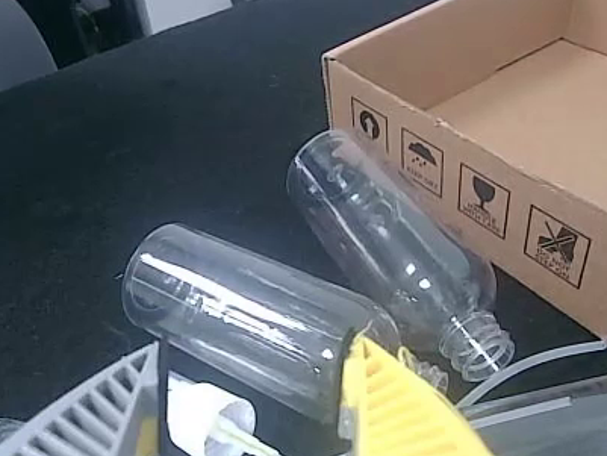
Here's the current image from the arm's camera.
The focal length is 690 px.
- what is distance of the spot at (232,306) to the camera
a: 0.41 m
b: 0.25 m
- b
- what depth is the cardboard box @ (477,190) at
a: 0.30 m
b: 0.62 m
- a
- In this picture, how far from the camera is the spot at (65,232)?
a: 0.75 m
b: 0.35 m
- b
- What distance separates the spot at (118,252) from the camera?
a: 0.33 m
b: 0.19 m
- a
- Is the spot at (515,215) set back farther from the camera than the spot at (301,196)?
a: Yes
b: No
- b
- How far is the spot at (102,185) from where the picture was taken?
a: 0.63 m
b: 0.38 m
- b
- I'd like the distance from the camera to the spot at (173,199).
a: 0.73 m
b: 0.36 m
- b
